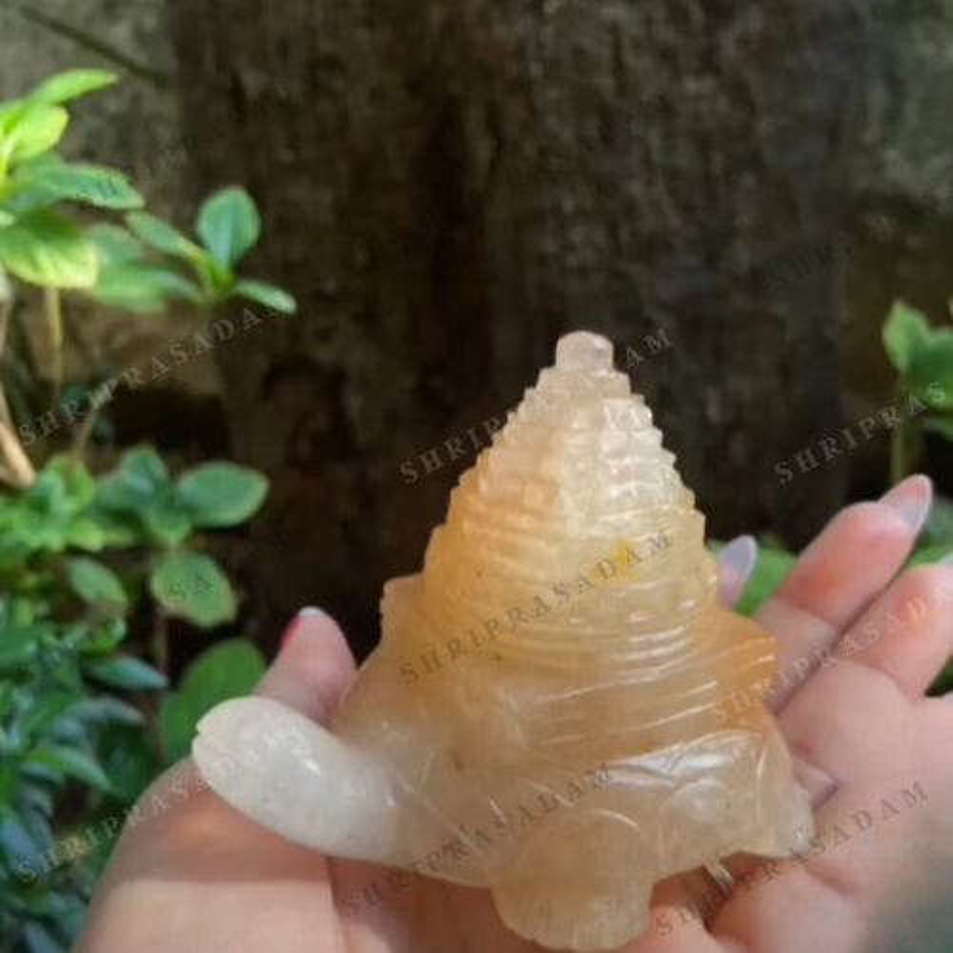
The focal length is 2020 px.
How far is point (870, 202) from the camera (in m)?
0.62
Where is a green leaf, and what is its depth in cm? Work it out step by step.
Location: (208, 690)
Edge pixels: (162, 738), (250, 643)
Size in the image = sqrt((250 - 162)^2 + (738 - 643)^2) = 129 px
Actual size ≈ 3.2 cm
Depth = focal length * actual size / size in the image = 2020 * 3.2 / 129 = 50.1 cm
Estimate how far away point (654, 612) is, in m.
0.40
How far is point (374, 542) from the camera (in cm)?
59.5
